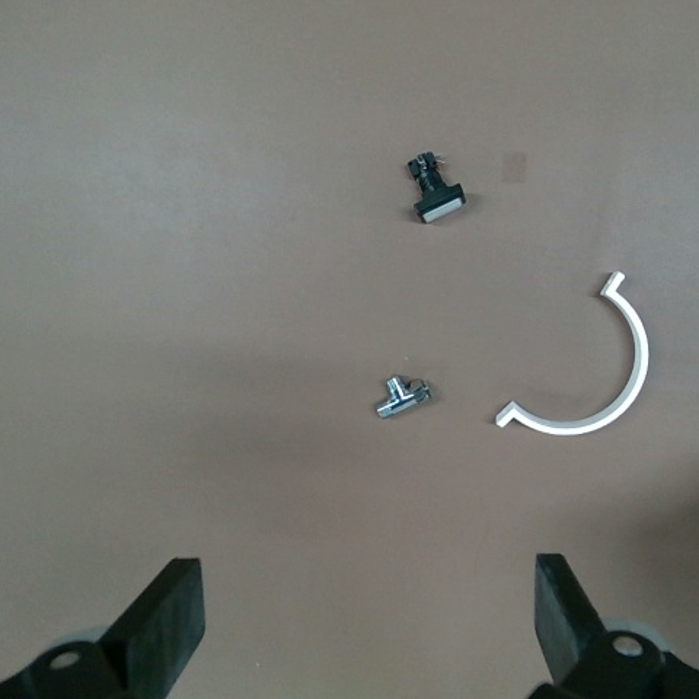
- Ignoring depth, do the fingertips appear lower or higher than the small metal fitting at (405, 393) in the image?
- lower
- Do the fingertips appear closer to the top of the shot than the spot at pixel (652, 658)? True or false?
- true
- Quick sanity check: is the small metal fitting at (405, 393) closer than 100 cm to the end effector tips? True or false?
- true
